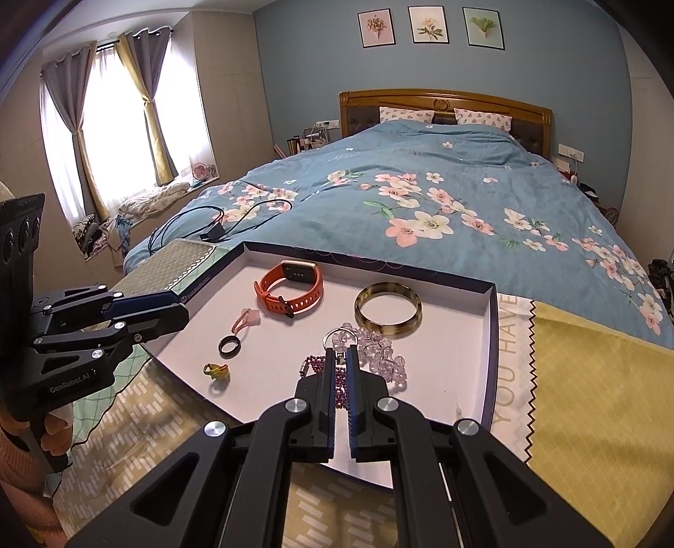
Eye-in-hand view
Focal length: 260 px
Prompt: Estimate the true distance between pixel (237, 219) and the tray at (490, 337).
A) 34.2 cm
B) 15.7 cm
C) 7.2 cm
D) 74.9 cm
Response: D) 74.9 cm

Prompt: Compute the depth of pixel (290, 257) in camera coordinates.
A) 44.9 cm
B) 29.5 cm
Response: B) 29.5 cm

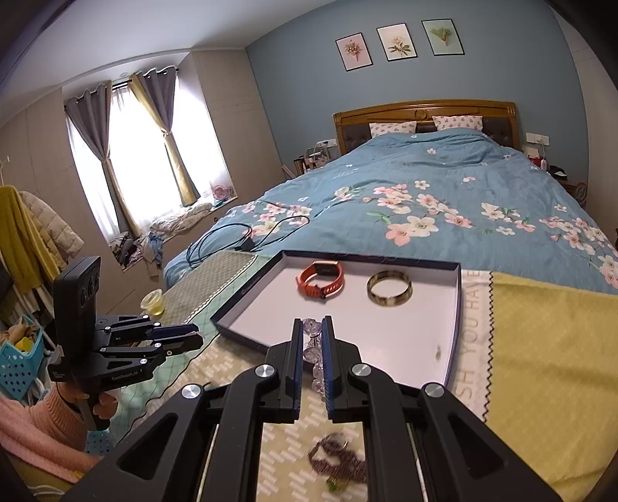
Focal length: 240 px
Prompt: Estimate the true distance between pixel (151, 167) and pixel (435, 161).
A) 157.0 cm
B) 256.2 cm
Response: B) 256.2 cm

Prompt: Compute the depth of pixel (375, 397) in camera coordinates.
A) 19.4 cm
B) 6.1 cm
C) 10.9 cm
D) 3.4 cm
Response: B) 6.1 cm

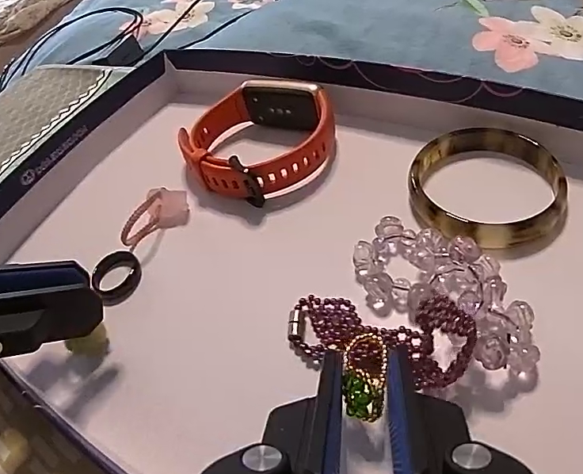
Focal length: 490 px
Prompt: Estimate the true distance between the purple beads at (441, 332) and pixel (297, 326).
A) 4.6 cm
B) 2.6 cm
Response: A) 4.6 cm

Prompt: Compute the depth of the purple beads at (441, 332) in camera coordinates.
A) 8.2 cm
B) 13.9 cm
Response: B) 13.9 cm

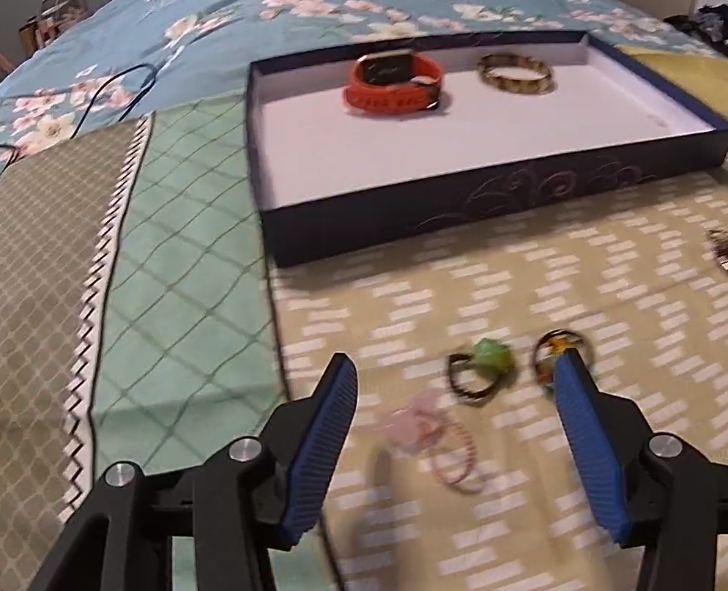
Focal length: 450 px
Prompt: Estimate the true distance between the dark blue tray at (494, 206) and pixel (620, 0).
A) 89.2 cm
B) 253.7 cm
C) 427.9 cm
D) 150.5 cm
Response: B) 253.7 cm

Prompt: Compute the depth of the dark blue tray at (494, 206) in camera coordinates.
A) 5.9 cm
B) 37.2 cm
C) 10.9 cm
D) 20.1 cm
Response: D) 20.1 cm

